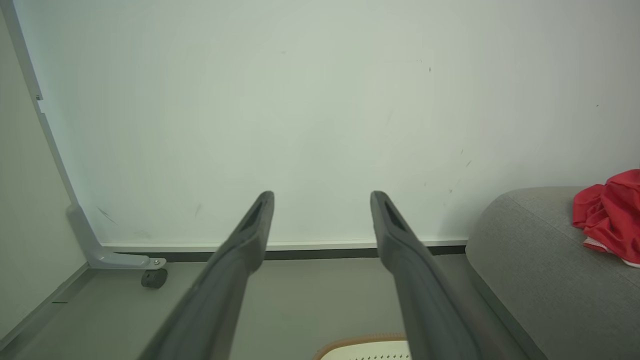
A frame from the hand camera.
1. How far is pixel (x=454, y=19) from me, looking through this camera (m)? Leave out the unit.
0.536
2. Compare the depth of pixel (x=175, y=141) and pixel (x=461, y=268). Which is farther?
pixel (x=461, y=268)
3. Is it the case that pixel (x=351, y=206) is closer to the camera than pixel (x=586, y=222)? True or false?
False
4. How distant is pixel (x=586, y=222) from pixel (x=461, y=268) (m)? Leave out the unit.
0.401
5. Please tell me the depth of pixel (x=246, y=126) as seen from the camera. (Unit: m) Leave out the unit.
0.592
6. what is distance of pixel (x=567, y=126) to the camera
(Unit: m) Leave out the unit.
0.682
